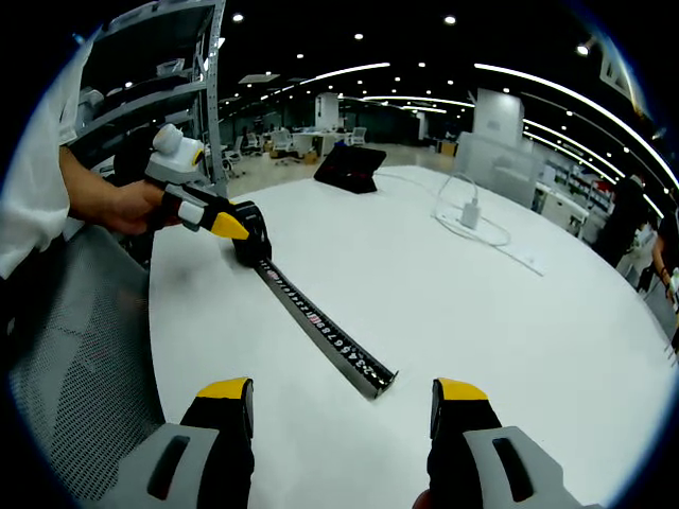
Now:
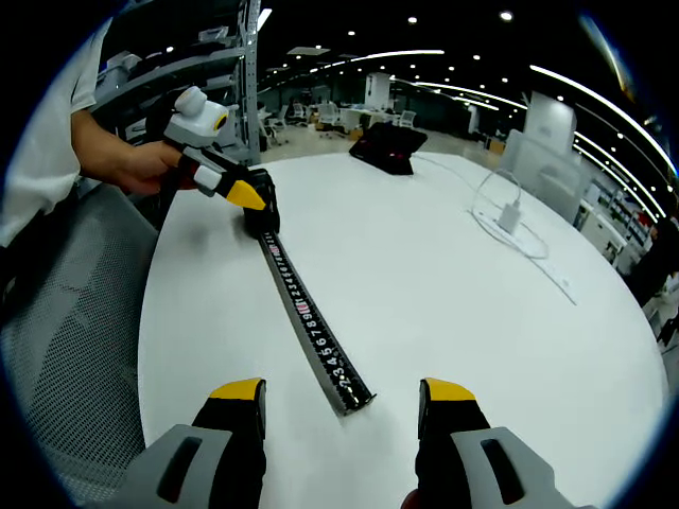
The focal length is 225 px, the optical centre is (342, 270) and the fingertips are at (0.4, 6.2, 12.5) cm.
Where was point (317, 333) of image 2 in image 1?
[333, 336]
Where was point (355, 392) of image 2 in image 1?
[379, 375]
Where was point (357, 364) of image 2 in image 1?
[372, 355]
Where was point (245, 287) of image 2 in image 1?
[253, 311]
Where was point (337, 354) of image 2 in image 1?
[355, 349]
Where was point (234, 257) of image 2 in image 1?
[234, 286]
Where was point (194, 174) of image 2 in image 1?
[178, 210]
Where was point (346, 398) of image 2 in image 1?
[373, 382]
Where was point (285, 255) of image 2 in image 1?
[284, 277]
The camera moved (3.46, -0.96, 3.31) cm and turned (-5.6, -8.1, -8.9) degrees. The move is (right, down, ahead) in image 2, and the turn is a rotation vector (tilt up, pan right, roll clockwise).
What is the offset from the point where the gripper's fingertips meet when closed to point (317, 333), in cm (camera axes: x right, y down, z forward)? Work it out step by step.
Same point in image 1: (333, 336)
Lens distortion: small
Corrected for the turn = (333, 336) rotated by (5.6, 8.1, 8.9) degrees = (356, 313)
Parallax in x = 356 - 317 = 39 px
Pixels from centre = 356 - 342 = 14 px
Depth = (focal length * move right - pixels from centre * move ahead) / parallax = (225 * 3.46 - 14 * 3.31) / 39 = (778.5 - 46.34) / 39 = 732.16 / 39 = 18.8 cm
Right of the camera = (x - centre x) * depth / focal length = (317 - 342) * 18.8 / 225 = -2.1 cm
Down from the camera = (y - centre y) * depth / focal length = (333 - 270) * 18.8 / 225 = 5.3 cm
Offset = (right, down, depth) - fingertips = (-2.1, 5.3, 18.8) - (0.4, 6.2, 12.5) = (-2.5, -0.9, 6.3) cm
Between the fingers? no
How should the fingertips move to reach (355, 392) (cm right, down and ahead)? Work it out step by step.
Same point in image 1: (379, 375)
Lens distortion: noticeable, but triangulation still works here
Corrected for the turn = (379, 375) rotated by (5.6, 8.1, 8.9) degrees = (395, 359)
Parallax in x = 395 - 355 = 40 px
Pixels from centre = 395 - 342 = 53 px
Depth = (focal length * move right - pixels from centre * move ahead) / parallax = (225 * 3.46 - 53 * 3.31) / 40 = (778.5 - 175.43) / 40 = 603.07 / 40 = 15.1 cm
Right of the camera ~ 1.0 cm
Down from the camera ~ 9.1 cm
Offset = (right, down, depth) - fingertips = (1.0, 9.1, 15.1) - (0.4, 6.2, 12.5) = (0.6, 2.9, 2.6) cm
Between the fingers? no
